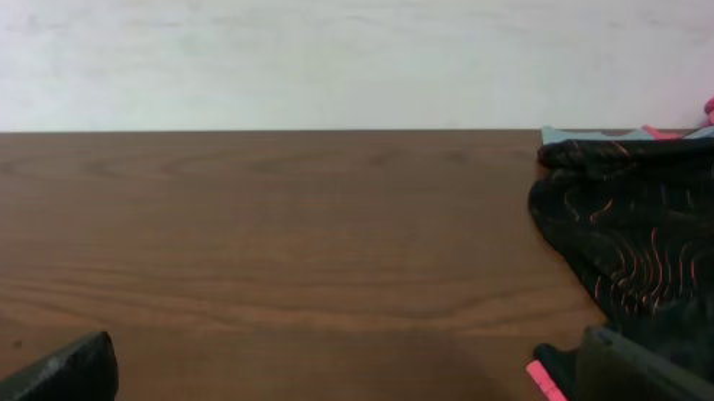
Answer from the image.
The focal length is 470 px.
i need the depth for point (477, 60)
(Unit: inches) 21.9
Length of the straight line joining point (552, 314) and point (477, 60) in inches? 13.1
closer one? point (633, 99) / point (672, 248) point (672, 248)
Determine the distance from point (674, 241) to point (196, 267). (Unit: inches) 15.1
